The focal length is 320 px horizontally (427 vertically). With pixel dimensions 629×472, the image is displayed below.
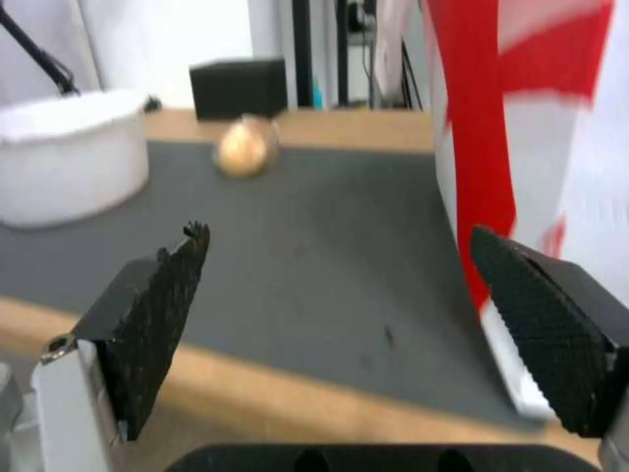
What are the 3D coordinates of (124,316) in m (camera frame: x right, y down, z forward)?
(-0.046, 0.015, 0.074)

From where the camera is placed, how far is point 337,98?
1.476 metres

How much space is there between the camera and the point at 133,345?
76mm

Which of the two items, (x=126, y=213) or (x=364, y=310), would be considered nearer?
(x=364, y=310)

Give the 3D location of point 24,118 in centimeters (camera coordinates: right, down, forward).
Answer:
(-45.7, -13.4, 48.8)

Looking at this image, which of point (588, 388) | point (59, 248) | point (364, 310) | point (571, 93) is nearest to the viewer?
point (588, 388)

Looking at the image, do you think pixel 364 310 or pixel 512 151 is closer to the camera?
pixel 512 151

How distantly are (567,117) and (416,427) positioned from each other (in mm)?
150

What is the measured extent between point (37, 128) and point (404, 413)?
2.033ft

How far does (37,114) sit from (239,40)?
1.525 feet

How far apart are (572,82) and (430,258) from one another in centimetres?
19.3

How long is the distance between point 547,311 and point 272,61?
766mm

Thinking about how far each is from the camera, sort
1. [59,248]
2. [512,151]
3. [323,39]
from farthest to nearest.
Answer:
[323,39] > [59,248] > [512,151]

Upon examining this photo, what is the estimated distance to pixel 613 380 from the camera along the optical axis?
0.227ft

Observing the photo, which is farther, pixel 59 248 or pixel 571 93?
pixel 59 248

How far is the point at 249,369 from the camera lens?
0.778ft

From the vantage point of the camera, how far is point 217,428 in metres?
0.232

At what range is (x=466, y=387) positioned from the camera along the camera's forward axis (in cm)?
21.4

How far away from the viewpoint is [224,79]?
733 mm

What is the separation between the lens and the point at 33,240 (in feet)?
1.309

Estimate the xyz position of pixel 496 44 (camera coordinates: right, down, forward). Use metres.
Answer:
(0.094, -0.075, 0.166)

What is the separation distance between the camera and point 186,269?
10.3 centimetres

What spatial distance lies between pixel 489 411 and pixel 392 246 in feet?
0.518
